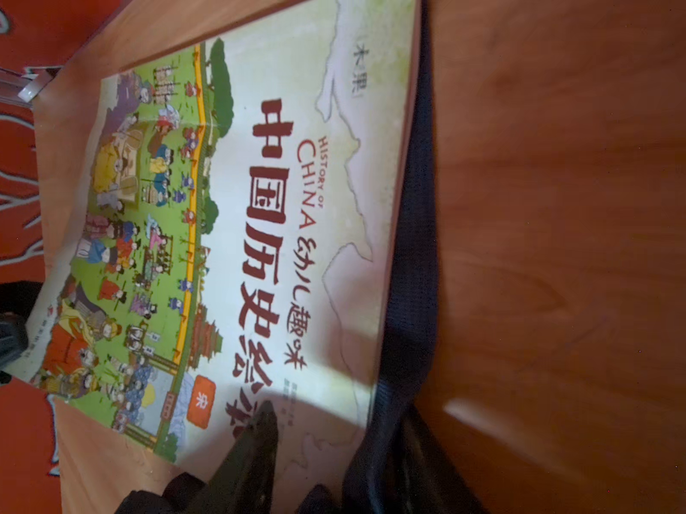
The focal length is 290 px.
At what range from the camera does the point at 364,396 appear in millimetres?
97

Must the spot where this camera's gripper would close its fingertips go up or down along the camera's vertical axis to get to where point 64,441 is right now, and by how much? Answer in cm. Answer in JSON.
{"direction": "down", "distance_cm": 19.6}

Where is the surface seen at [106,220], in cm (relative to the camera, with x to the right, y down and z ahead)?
(-16.5, -2.4, 19.5)

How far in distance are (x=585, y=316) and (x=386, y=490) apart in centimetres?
7.4

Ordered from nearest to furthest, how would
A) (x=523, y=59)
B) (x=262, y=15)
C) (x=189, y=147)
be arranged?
1. (x=523, y=59)
2. (x=262, y=15)
3. (x=189, y=147)

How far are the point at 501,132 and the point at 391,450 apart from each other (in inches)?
3.62

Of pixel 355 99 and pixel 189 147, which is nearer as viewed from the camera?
pixel 355 99

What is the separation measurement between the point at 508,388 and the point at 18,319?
0.647ft

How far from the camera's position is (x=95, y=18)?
241 mm

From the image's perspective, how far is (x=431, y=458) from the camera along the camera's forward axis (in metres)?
0.069

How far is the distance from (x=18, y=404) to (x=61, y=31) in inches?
19.41

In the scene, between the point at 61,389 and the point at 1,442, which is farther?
the point at 1,442

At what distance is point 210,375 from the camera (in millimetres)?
141

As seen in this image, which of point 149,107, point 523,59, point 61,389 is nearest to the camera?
point 523,59

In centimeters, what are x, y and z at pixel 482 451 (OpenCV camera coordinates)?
(3.9, 5.1, 8.4)

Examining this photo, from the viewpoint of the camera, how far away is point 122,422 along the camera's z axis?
0.558 feet

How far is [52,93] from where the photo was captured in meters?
0.316

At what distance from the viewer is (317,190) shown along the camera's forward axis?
0.334 feet

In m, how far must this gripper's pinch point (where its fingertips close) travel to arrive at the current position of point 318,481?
0.034

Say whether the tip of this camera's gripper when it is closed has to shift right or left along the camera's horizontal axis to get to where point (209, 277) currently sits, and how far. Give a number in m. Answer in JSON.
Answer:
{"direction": "left", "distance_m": 0.062}

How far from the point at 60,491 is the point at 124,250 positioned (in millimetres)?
577

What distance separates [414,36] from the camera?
82mm

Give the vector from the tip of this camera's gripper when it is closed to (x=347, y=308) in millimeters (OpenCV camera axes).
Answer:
(5, -31, 2)

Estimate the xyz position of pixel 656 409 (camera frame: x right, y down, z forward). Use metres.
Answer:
(0.065, 0.030, 0.063)

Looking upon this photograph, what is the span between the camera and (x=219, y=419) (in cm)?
13.8

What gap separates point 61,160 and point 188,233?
11.54 inches

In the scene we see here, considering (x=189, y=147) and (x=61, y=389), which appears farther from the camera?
(x=61, y=389)
